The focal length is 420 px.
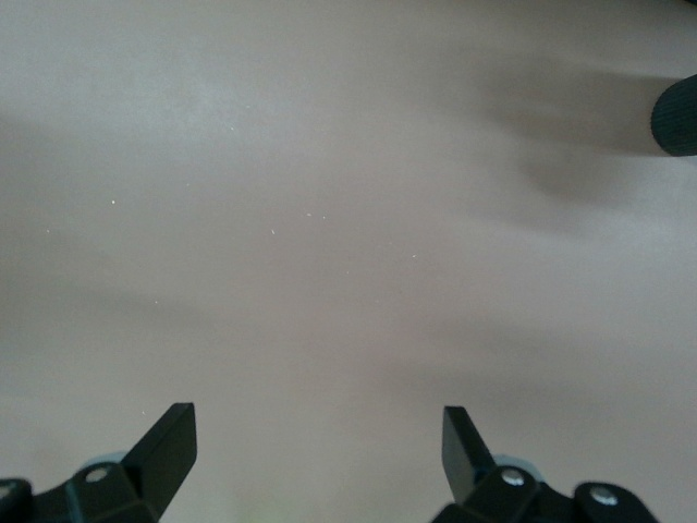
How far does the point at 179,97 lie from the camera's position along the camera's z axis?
21.39 inches

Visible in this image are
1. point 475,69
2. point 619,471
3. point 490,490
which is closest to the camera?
point 490,490

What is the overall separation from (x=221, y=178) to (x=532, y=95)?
414 mm

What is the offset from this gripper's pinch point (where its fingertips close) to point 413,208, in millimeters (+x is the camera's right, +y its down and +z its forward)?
(93, -132, 394)

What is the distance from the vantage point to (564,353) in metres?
0.585

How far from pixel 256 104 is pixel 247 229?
0.534ft

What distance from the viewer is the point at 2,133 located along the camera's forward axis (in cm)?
55.7

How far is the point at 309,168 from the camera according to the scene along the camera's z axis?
55.3 cm

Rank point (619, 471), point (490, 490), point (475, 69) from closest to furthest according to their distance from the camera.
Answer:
1. point (490, 490)
2. point (475, 69)
3. point (619, 471)

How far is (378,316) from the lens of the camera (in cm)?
58.4

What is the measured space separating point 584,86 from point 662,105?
9.1 centimetres

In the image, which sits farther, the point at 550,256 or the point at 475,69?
the point at 550,256

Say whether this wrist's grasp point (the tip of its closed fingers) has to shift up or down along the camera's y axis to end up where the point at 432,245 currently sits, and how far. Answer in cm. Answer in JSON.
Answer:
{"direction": "up", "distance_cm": 8.3}

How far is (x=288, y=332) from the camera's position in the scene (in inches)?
23.29

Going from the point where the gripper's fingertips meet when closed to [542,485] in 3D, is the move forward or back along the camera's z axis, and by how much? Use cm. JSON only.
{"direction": "back", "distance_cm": 6.1}

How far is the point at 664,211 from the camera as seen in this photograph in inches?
21.58

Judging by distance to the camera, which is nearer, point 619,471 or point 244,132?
point 244,132

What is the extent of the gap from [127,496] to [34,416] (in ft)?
2.248

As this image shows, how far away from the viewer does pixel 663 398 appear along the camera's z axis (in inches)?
23.28

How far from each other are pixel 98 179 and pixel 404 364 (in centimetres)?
48.9

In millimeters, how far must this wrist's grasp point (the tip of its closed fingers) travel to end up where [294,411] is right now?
478

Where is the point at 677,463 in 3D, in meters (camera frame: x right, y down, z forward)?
(0.474, 0.291, 0.607)

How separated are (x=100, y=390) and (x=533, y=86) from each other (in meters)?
0.730

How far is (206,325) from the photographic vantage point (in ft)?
1.946

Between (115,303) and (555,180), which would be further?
(115,303)

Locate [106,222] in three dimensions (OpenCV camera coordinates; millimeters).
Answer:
(-336, -55, 573)

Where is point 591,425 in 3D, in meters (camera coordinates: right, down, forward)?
(0.346, 0.234, 0.601)
